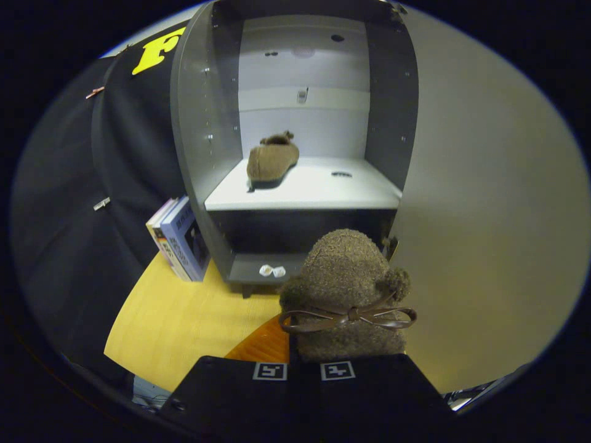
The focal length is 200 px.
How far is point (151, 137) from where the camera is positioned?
0.53 m

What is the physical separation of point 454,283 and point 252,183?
0.35 meters

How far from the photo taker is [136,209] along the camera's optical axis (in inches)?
26.22

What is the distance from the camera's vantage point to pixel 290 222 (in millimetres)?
609

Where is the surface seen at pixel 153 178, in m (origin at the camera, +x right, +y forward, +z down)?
(-0.539, 0.612, -0.191)

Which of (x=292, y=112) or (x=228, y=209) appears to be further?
(x=292, y=112)

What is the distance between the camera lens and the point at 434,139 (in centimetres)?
20.0

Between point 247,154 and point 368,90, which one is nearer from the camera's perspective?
point 368,90

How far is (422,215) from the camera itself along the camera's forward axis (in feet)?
0.83

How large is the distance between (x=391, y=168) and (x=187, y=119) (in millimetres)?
377

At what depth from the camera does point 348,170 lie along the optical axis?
426 mm

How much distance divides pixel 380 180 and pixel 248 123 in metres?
0.37

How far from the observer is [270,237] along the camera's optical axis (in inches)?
21.59

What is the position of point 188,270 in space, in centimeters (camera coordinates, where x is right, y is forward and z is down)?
(-32.5, 53.0, 16.4)

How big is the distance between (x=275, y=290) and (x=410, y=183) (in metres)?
0.46

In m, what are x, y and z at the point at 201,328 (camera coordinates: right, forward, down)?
(-0.252, 0.414, 0.314)

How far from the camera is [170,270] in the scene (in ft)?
1.93

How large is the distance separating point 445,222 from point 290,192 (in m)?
0.24

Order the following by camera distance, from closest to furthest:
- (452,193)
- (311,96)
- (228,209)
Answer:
(452,193), (228,209), (311,96)

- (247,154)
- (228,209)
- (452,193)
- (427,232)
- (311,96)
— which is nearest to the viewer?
(452,193)

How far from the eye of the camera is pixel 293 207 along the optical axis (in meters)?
0.32

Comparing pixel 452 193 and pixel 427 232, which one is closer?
pixel 452 193

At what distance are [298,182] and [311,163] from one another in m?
0.13
